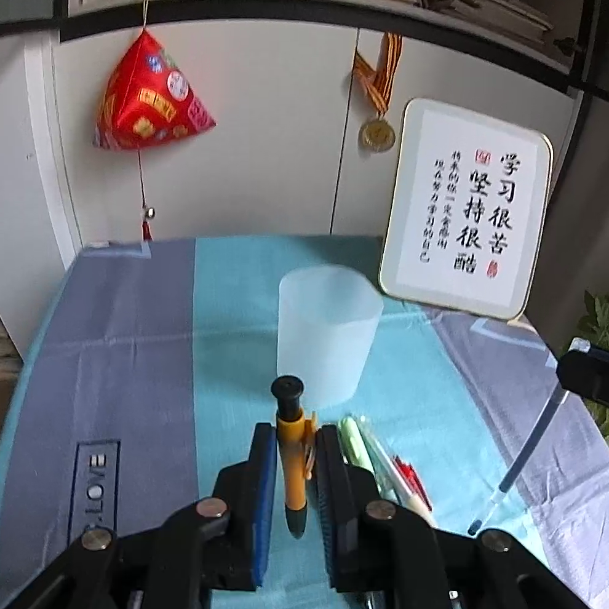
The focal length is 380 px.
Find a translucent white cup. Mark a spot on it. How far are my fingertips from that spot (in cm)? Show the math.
Where the fingertips would meet: at (300, 439), depth ≈ 13.1 cm
Translucent white cup: at (331, 307), depth ≈ 30.1 cm
Ahead = object depth - fingertip depth = 30.1 - 13.1 = 17.0 cm
Right of the fingertips ≈ 2.4 cm
Down from the fingertips ≈ -6.2 cm
Distance = √(ahead² + right² + down²) = √(17.0² + 2.4² + (-6.2)²) = 18.3 cm
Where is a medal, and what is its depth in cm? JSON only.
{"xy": [379, 137], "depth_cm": 60.2}
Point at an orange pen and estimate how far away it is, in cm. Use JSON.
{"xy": [293, 432], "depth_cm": 11.4}
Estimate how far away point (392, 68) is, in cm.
50.8
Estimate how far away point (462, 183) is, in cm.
37.4
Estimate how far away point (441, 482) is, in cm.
26.8
